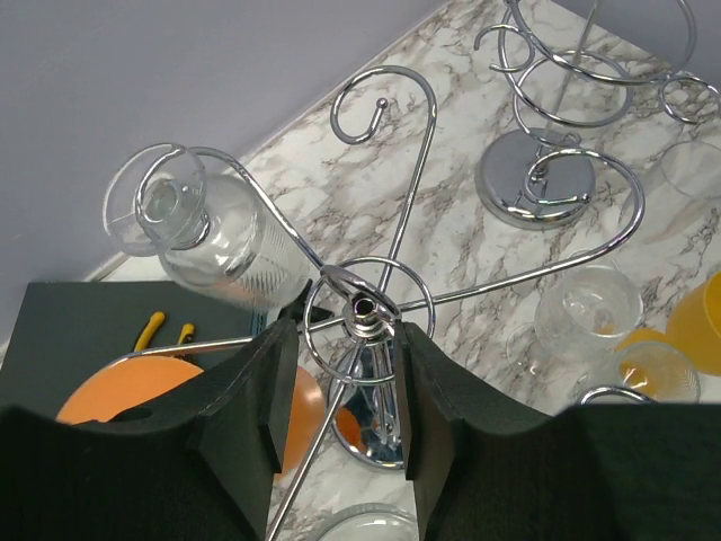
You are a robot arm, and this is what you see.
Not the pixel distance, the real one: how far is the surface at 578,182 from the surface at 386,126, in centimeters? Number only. 26.7
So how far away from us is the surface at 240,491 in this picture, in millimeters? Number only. 81
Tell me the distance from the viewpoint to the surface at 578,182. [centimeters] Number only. 55.0
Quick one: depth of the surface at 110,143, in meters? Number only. 0.487
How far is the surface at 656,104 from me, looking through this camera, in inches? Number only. 23.9
